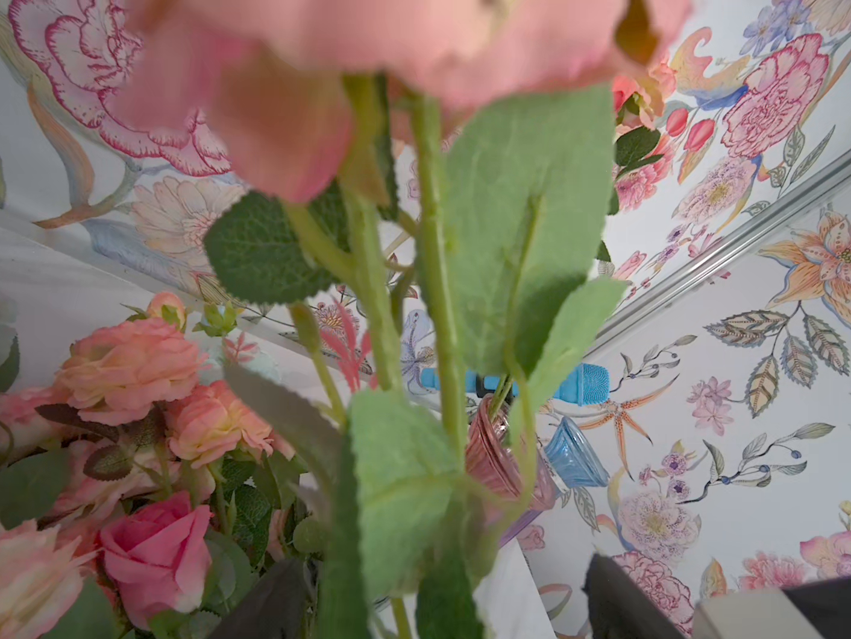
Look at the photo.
From the tips of the fingers, how far forward along the approach axis is the coral rose located at (133, 365), in inches? Tell me briefly. 4.9 inches ahead.
How far should you strafe to line up with the coral rose located at (133, 365), in inches? Tell me briefly. Probably 6.4 inches left.
